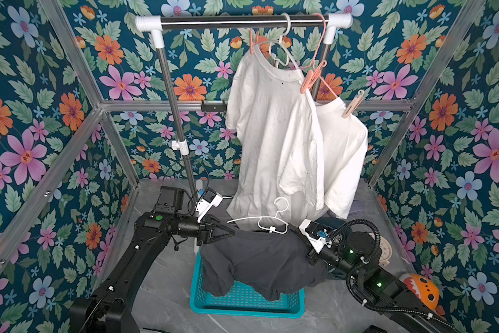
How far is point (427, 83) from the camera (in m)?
0.872
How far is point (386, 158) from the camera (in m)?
1.131
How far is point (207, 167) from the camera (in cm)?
119.5
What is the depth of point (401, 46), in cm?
80.8
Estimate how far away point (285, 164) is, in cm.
71.7
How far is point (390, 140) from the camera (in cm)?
107.9
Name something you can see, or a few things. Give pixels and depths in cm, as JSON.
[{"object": "pink wire hanger", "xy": [319, 67], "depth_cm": 53.6}, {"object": "beige right clothespin", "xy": [357, 99], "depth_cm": 56.8}, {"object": "white steel clothes rack", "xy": [180, 147], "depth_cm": 77.8}]
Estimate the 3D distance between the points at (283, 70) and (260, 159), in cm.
29.1
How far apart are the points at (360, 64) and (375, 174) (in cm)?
55.1
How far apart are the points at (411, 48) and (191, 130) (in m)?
0.832
